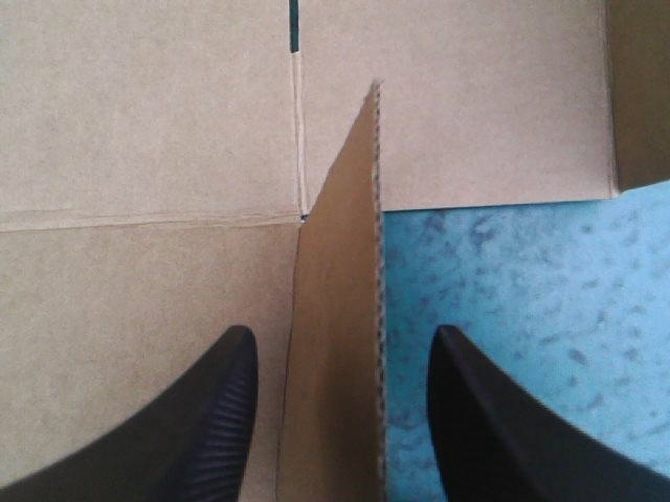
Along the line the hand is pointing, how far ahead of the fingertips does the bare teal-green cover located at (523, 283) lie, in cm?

4.9 centimeters.

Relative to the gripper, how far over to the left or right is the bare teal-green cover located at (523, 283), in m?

0.060 meters to the right, more or less.

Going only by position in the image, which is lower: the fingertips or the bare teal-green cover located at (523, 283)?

The fingertips are lower in the image.

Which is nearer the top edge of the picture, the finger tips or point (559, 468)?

The finger tips are nearer the top of the picture than point (559, 468).

